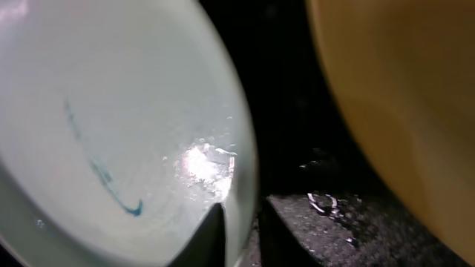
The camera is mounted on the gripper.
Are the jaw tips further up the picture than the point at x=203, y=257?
Yes
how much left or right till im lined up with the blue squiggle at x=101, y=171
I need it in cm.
Left: 7 cm
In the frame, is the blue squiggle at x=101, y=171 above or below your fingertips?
Above
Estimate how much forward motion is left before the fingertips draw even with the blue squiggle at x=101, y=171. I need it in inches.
1 in
